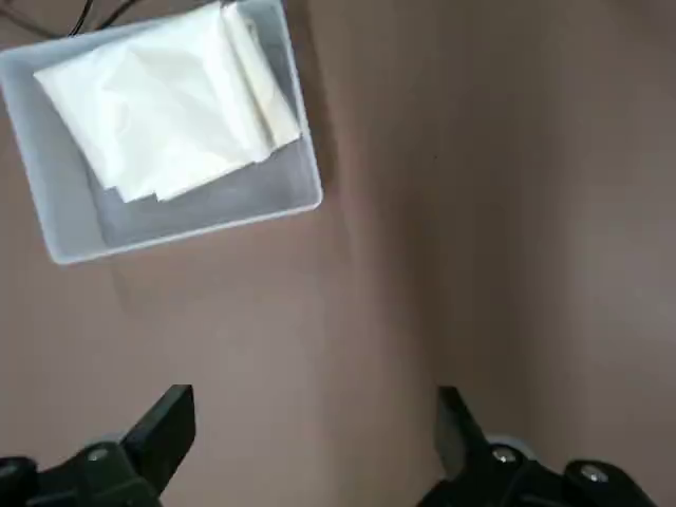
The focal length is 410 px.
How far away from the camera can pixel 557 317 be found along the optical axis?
591mm

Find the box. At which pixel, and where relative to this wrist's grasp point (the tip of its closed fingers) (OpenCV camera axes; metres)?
[181, 222], offset (-0.214, -0.103, 0.416)

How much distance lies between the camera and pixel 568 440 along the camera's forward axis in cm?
61.2

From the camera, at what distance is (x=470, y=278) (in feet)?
1.92

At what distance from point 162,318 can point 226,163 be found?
0.24 metres

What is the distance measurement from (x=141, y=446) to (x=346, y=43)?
1.851ft

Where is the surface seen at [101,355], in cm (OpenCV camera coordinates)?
(-34.0, 13.7, 58.1)

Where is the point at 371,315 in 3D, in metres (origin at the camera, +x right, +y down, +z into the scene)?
(0.045, 0.080, 0.586)

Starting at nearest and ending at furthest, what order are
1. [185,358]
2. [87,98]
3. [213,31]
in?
[213,31] → [87,98] → [185,358]

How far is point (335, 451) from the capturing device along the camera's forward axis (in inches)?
23.79

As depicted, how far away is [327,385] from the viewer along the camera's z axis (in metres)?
0.59

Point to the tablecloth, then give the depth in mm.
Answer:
(170,100), 483 mm

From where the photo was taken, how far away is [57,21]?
1.770 feet

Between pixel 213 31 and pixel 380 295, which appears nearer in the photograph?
pixel 213 31

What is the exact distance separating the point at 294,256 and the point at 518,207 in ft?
1.06

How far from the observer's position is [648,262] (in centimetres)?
58.8

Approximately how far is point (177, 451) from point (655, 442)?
29.64 inches

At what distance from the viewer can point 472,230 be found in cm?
57.8

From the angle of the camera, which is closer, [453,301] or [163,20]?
[163,20]
